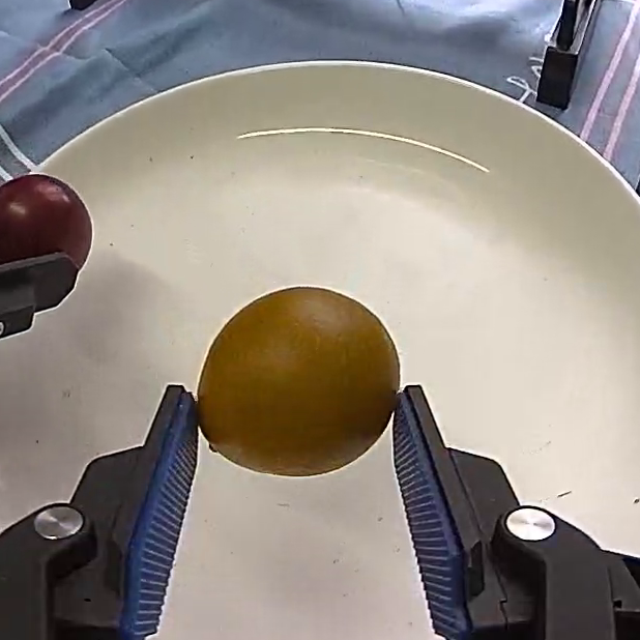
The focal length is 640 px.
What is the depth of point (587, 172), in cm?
21.2
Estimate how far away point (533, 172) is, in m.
0.227
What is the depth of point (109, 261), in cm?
24.5
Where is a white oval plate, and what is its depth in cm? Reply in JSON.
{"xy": [530, 291], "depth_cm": 21.2}
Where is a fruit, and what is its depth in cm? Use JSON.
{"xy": [300, 376], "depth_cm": 10.8}
